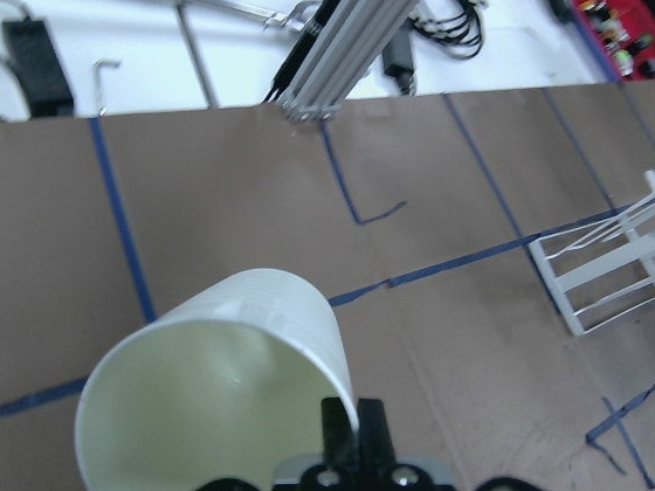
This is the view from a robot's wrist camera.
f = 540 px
Input: Need depth of pixel (x=428, y=85) from the camera.
Options: 2186 mm | 4394 mm | 1088 mm
Output: 1088 mm
Input: Tell me the distance from the viewpoint to pixel (x=346, y=181).
Options: 1796 mm | 1119 mm | 697 mm
Output: 697 mm
Input: i need the depth for pixel (x=381, y=407)
Options: 282 mm | 150 mm
Output: 150 mm
Input: What is the distance between pixel (x=346, y=181) and pixel (x=476, y=357), measured point to point?
Options: 1186 mm | 564 mm | 128 mm | 269 mm
Output: 269 mm
